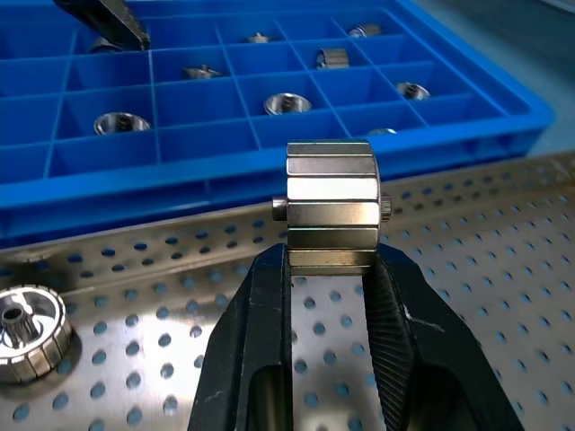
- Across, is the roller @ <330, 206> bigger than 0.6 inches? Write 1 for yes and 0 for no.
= 1
